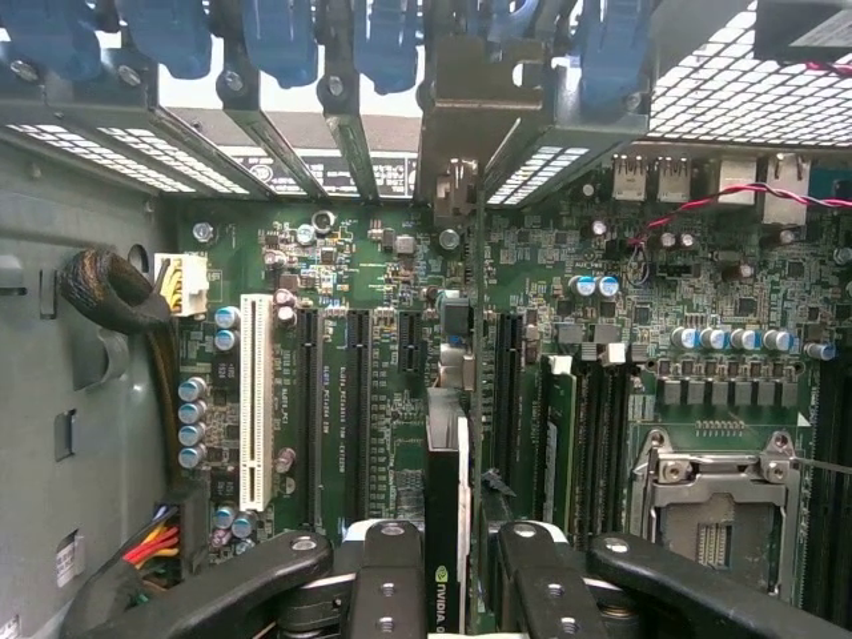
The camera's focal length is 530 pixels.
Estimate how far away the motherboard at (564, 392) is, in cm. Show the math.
True size ~ 27.2 cm
Endpoints: (183, 423), (819, 372)
Size in the image = sqrt((819 - 183)**2 + (423 - 372)**2) = 638 px
Depth = focal length * true size / size in the image = 530 * 27.2 / 638 = 22.6 cm
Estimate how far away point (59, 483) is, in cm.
15.5
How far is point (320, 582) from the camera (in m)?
0.092
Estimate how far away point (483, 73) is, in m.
0.103
